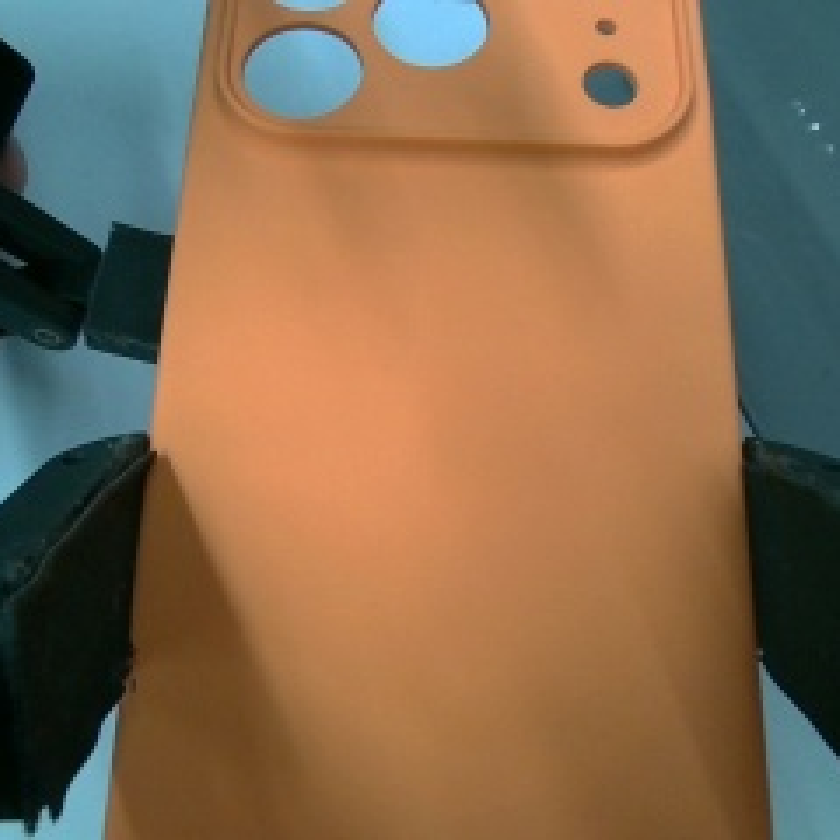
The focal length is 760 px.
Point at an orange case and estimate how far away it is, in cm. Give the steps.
Pixel: (442, 628)
Edge pixels: (155, 420), (736, 420)
Size in pixels = 736 - 155 = 581 px
True size ~ 6.4 cm
Distance from the camera = focal length * true size / size in pixels = 760 * 6.4 / 581 = 8.4 cm
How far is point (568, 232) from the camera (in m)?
0.088
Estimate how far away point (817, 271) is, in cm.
18.4
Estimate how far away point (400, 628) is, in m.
0.079
